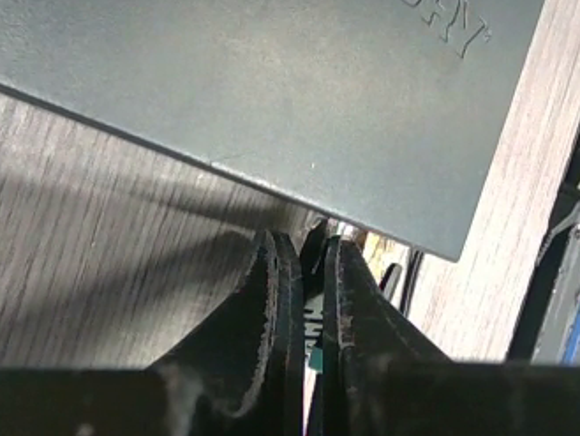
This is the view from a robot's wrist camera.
Prompt: What's the distance from my viewpoint to the surface at (x=423, y=371)?
A: 3.5 cm
B: 2.0 cm
C: 1.1 cm
Response: A

Prompt: How far does the surface at (x=272, y=45) lie from the point of view of this shot?
A: 10.6 cm
B: 6.4 cm
Response: A

Prompt: Can you tell if the surface at (x=189, y=53) is more than 6 cm away from the camera?
A: Yes
B: No
Response: A

